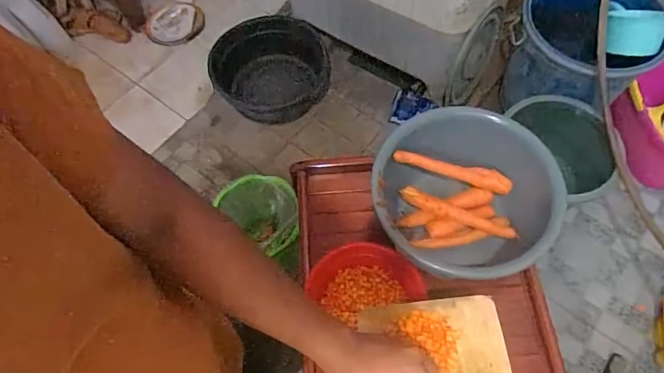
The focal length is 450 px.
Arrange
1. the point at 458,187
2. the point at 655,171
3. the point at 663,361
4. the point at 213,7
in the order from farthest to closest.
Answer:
the point at 213,7, the point at 655,171, the point at 663,361, the point at 458,187

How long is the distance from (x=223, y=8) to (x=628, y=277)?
6.270 feet

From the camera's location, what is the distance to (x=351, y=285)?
79.3 cm

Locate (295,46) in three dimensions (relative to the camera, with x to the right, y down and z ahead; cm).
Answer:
(-13.5, -52.4, 171.1)

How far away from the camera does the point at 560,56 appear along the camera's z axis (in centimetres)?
135.2

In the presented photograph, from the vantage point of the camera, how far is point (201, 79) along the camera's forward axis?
5.762 ft

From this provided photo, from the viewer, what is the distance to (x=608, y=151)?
1.309 meters

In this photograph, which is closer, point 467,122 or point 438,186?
point 467,122

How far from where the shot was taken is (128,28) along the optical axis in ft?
6.044

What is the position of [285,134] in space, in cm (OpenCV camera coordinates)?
(-17.1, -19.1, 166.8)

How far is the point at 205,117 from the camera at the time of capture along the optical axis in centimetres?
170.0

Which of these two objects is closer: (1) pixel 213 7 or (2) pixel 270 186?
(2) pixel 270 186

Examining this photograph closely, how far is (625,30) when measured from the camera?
1.313 meters

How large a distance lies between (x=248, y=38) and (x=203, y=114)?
0.340m

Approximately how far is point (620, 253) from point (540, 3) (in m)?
0.832

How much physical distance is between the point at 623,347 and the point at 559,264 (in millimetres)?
288

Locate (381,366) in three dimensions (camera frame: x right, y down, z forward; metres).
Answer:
(0.052, 0.190, 0.473)

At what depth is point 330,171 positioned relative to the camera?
36.09 inches

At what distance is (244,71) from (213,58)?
143 mm

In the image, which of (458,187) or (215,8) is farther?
(215,8)

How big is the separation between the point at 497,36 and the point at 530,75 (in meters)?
0.175

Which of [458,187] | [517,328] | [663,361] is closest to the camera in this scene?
[517,328]

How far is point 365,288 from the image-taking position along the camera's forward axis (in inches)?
31.02
